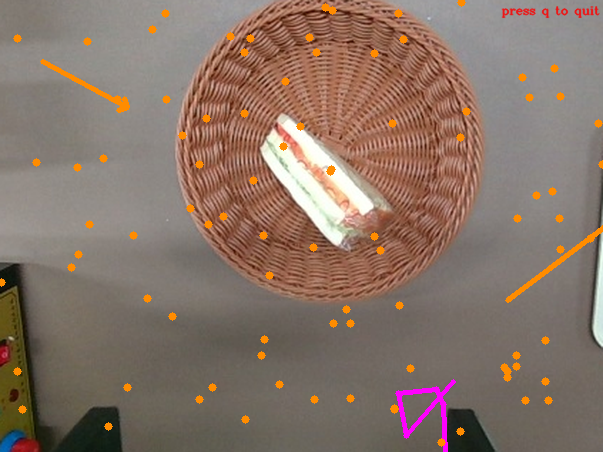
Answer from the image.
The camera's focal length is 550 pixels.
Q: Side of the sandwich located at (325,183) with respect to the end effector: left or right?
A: right
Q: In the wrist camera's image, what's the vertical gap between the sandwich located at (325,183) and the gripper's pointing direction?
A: 47 mm up
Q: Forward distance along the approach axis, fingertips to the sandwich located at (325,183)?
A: about 335 mm
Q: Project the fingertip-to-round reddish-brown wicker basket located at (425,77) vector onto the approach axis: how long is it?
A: about 396 mm
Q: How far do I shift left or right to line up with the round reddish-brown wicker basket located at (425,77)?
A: 107 mm right
